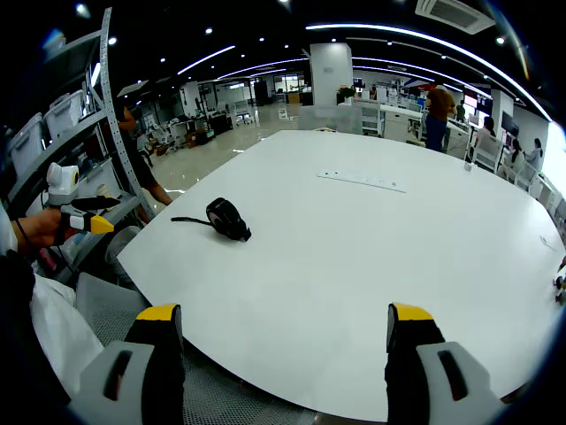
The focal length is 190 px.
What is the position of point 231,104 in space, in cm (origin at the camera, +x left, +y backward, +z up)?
(177.0, -500.3, 366.6)

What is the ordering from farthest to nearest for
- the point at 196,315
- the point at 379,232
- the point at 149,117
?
1. the point at 149,117
2. the point at 379,232
3. the point at 196,315

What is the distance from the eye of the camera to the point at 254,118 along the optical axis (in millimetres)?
5099

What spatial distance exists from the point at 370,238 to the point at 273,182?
357 mm

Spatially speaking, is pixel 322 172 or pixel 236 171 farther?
pixel 236 171

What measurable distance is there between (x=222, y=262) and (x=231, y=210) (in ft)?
0.372

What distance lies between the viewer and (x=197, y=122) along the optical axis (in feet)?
13.769

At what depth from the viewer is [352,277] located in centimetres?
31.5

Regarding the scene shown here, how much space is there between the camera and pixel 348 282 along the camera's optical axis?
30.7 centimetres

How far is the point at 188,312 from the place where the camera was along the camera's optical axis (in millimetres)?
282

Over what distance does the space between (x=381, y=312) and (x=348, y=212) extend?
26.6cm

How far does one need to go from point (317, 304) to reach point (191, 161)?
12.496ft

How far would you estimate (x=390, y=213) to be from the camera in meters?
0.433

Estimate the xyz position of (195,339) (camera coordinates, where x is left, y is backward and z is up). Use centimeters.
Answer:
(15.5, -24.2, -20.5)

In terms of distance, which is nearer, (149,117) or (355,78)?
(149,117)

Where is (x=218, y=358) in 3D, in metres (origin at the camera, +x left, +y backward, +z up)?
(0.106, -0.219, -0.217)

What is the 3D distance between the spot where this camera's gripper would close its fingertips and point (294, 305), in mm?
181

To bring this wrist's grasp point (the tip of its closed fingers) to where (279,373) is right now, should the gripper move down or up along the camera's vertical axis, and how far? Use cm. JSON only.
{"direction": "down", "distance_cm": 15.8}

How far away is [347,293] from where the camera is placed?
0.956 ft

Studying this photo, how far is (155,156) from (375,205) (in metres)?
5.862

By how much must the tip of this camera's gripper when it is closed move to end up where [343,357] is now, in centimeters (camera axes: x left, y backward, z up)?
(-7.9, -8.3, -13.9)

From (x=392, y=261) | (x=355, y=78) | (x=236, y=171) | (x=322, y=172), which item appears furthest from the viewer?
(x=355, y=78)

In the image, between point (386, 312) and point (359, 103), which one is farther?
point (359, 103)

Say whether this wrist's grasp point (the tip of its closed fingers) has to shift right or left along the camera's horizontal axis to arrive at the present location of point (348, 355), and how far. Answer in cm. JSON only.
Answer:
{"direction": "right", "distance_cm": 8.7}

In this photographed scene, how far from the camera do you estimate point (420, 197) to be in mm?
473

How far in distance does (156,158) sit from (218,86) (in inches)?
125.14

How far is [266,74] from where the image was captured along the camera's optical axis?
496.4 centimetres
